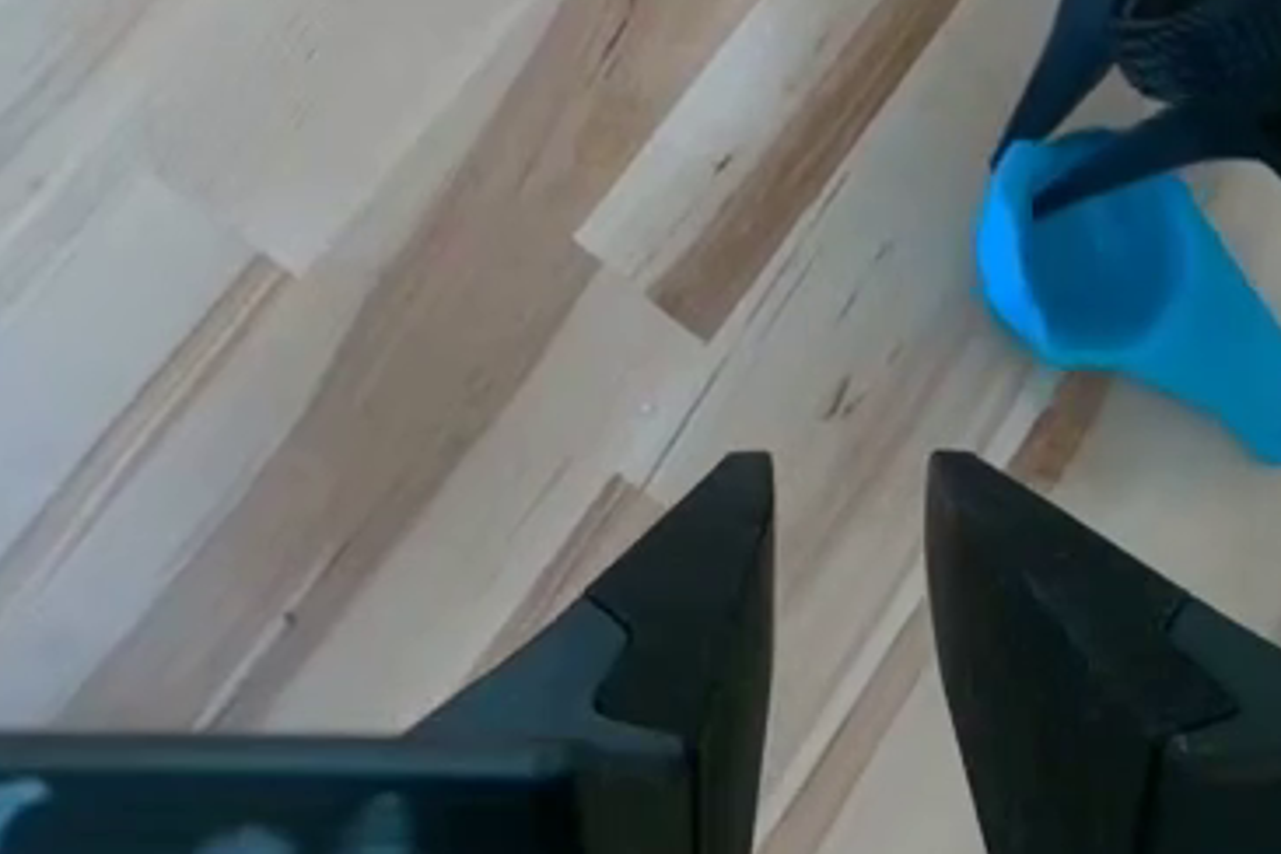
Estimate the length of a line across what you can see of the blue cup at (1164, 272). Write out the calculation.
Physical size ≈ 5.0 cm
Edges: (1120, 371), (1195, 205)
Size in the image = sqrt((1195 - 1120)^2 + (371 - 205)^2) = 182 px
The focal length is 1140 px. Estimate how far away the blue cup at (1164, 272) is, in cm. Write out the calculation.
Depth = focal length * physical size / size in the image = 1140 * 5.0 / 182 = 31.3 cm
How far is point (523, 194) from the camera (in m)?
0.284
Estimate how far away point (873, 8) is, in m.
0.314
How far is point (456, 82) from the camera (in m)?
0.282
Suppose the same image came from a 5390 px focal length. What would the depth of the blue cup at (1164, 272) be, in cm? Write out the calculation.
Depth = focal length * physical size / size in the image = 5390 * 5.0 / 182 = 148.1 cm
